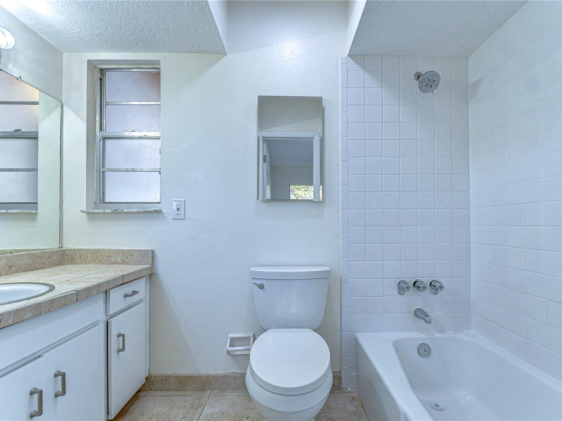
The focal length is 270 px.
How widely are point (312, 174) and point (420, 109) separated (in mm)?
791

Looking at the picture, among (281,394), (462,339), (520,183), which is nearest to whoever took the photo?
(281,394)

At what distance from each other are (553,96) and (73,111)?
2555 mm

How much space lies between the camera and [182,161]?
1.73 meters

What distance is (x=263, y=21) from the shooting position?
1.72 metres

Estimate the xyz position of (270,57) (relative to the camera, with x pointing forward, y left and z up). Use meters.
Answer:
(1.71, 0.06, 0.97)

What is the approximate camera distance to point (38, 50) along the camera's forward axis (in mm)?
1621

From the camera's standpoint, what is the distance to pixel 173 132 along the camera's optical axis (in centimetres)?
174

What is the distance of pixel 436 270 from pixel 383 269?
13.1 inches

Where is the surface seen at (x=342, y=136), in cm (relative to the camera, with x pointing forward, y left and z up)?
(167, -39, 46)

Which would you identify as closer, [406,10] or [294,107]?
[406,10]

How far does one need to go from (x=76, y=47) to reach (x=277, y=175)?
4.77 feet

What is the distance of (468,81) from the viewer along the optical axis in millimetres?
1653

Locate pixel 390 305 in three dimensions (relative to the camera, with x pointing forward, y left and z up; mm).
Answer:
(1636, -680, -590)

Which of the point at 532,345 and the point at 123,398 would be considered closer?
the point at 532,345

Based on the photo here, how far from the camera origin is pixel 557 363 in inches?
42.6

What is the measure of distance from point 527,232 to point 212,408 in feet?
6.10

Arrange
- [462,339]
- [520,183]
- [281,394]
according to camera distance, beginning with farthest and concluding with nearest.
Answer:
[462,339] → [520,183] → [281,394]

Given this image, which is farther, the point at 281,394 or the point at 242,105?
the point at 242,105

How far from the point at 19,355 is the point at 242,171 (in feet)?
4.03

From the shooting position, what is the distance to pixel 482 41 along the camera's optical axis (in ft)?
4.92

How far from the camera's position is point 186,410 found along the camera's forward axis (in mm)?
1508

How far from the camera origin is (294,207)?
170 cm
